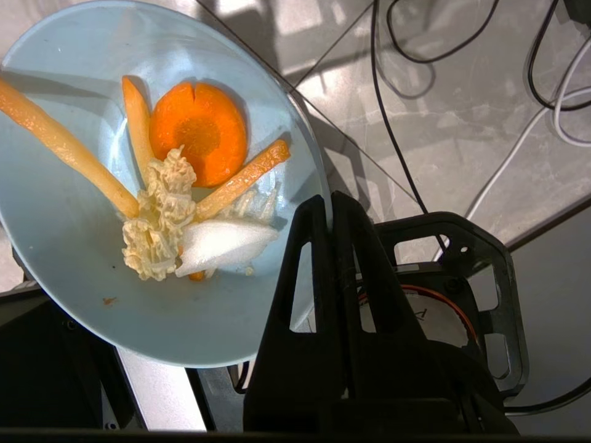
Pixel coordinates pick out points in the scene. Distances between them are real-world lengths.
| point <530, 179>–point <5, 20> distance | 93.4 cm |
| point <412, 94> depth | 64.5 cm |
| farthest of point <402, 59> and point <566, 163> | point <566, 163> |
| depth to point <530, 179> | 72.9 cm |
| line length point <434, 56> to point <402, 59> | 4.8 cm |
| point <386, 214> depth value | 77.9 cm |
